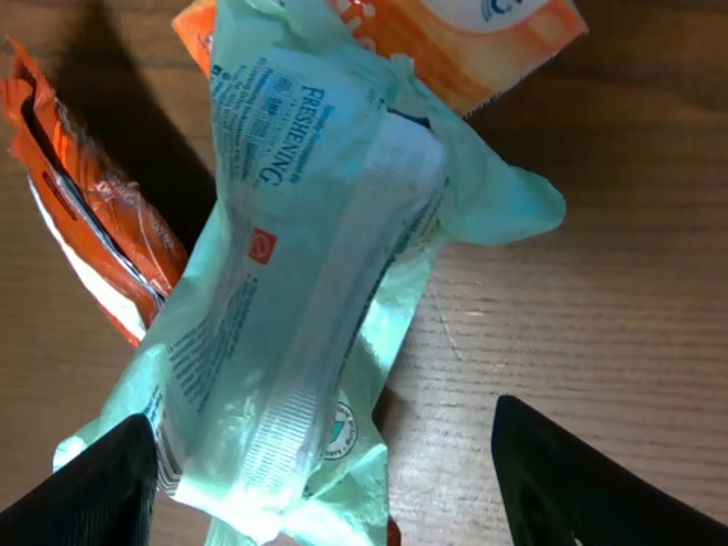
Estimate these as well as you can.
viewer distance to the orange packet located at (x=90, y=228) = 12.2 cm
lens-to-orange-and-white pack located at (x=483, y=31) distance = 9.9 cm
depth order the surface at (x=123, y=402) vs the surface at (x=660, y=452) - farther = the surface at (x=660, y=452)
the surface at (x=372, y=207) z distance from camera = 8.5 cm
the surface at (x=261, y=108) z-depth = 8.9 cm
camera depth of the surface at (x=348, y=325) = 8.9 cm
